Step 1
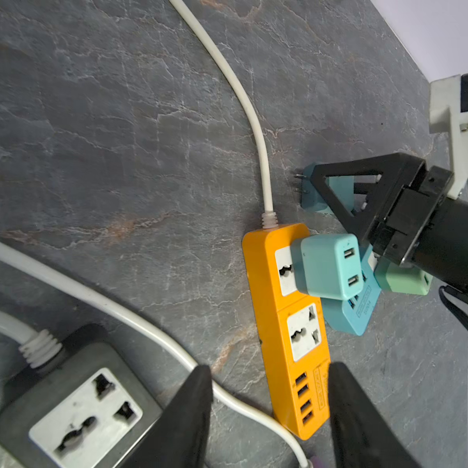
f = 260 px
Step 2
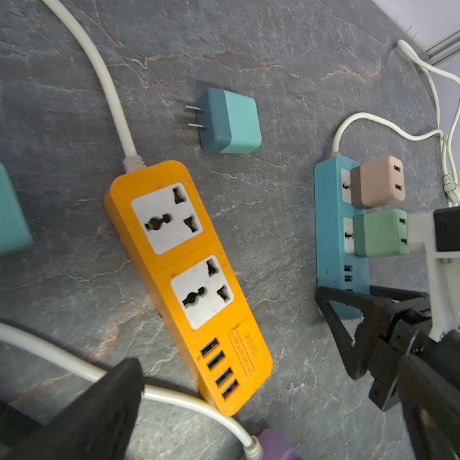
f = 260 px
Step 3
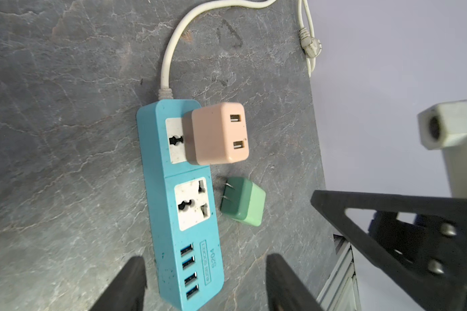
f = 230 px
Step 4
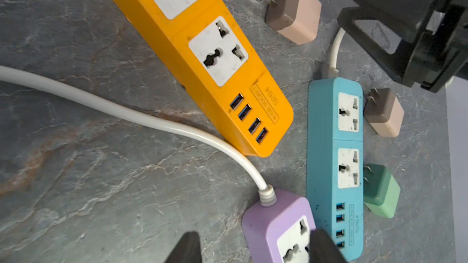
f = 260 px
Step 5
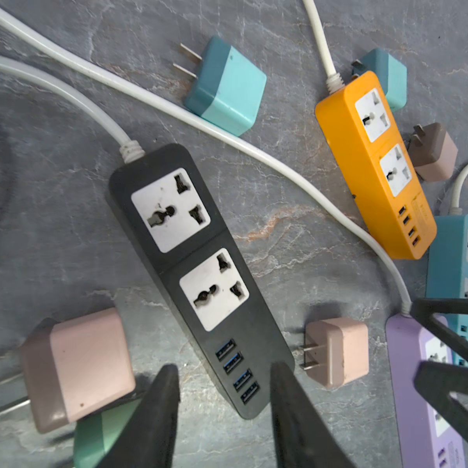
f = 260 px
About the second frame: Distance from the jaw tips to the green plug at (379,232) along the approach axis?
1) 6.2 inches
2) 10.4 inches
1
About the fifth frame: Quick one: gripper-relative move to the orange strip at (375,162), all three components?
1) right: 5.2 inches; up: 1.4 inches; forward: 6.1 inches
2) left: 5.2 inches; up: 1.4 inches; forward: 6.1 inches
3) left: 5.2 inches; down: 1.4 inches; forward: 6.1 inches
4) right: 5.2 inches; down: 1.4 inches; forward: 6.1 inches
1
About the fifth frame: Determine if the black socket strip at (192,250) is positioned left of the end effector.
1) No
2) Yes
2
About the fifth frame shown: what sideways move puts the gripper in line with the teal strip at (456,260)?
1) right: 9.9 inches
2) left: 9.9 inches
1
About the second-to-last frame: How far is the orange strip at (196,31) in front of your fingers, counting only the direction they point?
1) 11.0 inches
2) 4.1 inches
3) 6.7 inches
2
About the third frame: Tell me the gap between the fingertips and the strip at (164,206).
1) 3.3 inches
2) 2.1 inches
1
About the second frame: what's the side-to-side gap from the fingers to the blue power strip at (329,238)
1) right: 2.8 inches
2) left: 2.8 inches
1
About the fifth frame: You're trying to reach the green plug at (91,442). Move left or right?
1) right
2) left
2
